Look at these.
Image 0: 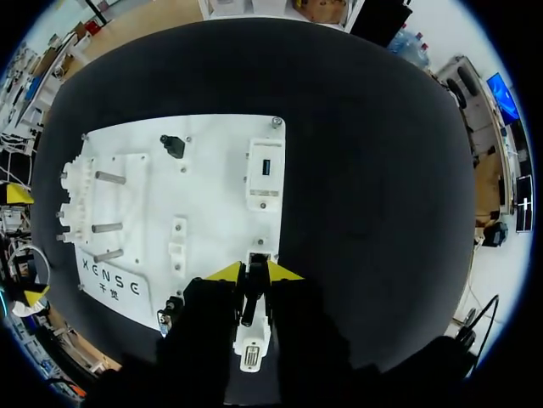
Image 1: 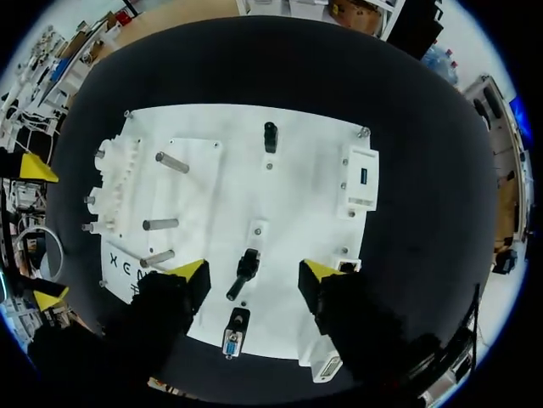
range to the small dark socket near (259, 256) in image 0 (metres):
0.140
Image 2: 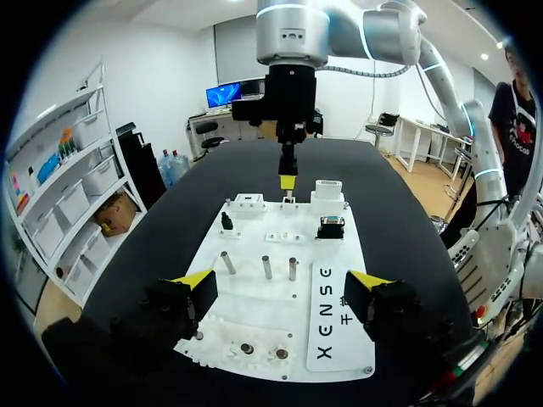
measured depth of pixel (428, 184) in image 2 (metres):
1.863
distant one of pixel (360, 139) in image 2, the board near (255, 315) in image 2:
pixel (360, 139) in image 2
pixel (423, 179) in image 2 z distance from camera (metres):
1.976
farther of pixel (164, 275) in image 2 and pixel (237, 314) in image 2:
pixel (164, 275) in image 2
